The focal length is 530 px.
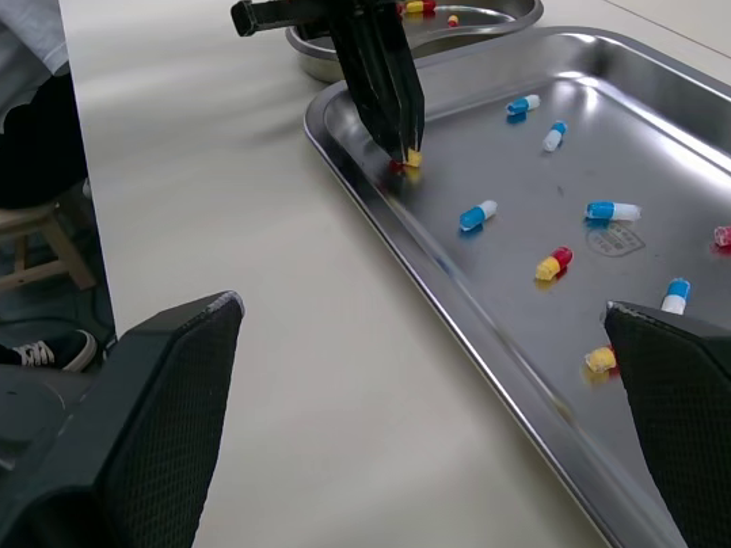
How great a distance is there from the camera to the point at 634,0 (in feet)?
1.35

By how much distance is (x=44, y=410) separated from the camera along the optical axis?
338mm

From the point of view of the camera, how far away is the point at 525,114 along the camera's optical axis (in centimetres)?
30.3

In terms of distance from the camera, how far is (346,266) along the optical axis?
0.23 meters

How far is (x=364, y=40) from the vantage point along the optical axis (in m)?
0.24

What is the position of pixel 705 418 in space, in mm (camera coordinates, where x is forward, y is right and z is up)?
(70, 46, -20)

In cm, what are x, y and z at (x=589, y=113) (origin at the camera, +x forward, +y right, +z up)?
(29.9, 12.9, 9.3)

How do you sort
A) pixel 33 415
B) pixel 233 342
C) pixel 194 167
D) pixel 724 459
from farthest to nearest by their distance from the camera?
1. pixel 33 415
2. pixel 194 167
3. pixel 233 342
4. pixel 724 459

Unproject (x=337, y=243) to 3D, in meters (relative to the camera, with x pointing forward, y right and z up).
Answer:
(0.240, -0.013, 0.014)

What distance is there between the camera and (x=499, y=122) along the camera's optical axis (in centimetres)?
29.8

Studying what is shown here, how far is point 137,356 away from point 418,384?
0.425ft

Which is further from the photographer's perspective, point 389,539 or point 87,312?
point 87,312

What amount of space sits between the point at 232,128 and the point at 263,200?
7.5 cm

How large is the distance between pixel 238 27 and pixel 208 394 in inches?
8.19

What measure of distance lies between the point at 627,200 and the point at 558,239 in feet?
0.15

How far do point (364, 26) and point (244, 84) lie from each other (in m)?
0.14

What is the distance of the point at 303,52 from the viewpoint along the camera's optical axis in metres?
0.33

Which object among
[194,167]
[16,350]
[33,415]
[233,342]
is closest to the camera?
[233,342]

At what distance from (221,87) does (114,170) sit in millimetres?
97

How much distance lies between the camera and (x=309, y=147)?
294 mm

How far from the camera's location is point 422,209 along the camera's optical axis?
0.25 m

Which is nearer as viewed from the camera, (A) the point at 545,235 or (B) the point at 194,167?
(A) the point at 545,235

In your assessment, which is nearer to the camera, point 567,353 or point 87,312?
point 567,353
